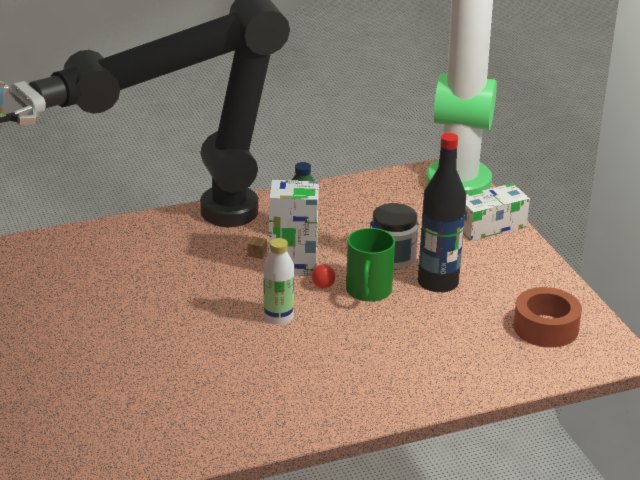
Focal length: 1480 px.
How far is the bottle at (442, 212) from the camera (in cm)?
260.8
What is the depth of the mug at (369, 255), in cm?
269.6
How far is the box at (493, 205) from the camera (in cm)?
286.1
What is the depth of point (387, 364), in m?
2.50
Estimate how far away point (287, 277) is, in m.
2.55
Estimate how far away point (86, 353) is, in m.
2.51
